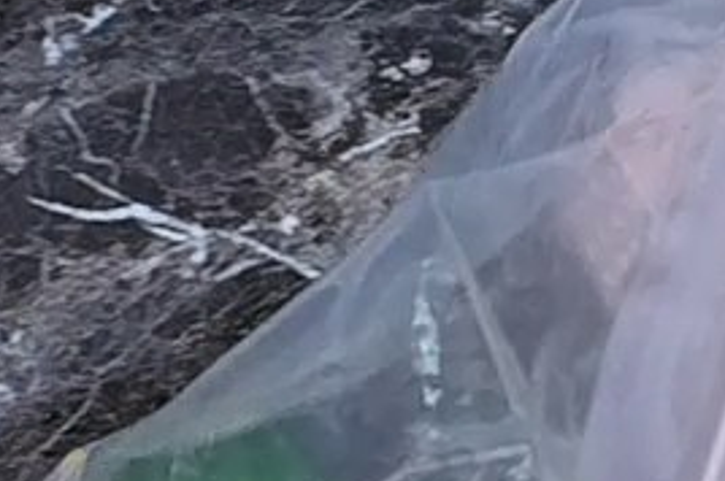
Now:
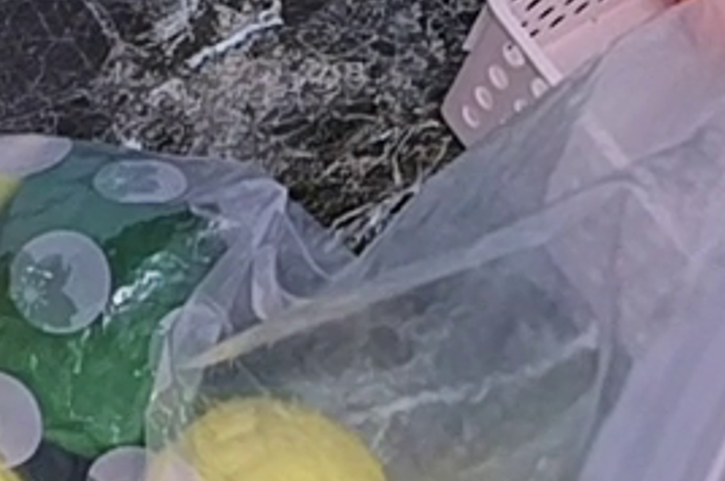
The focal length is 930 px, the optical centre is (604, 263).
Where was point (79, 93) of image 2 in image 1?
[248, 173]
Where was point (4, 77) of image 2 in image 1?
[185, 152]
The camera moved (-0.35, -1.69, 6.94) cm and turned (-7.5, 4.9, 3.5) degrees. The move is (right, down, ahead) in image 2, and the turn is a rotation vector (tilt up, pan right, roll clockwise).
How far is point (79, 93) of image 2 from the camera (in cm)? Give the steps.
In image 1: (248, 173)
Lens distortion: too large to triangulate
Depth by eye ≈ 29.2 cm
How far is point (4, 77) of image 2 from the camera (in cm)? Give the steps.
In image 1: (185, 152)
Lens distortion: too large to triangulate
Depth by eye ≈ 27.9 cm
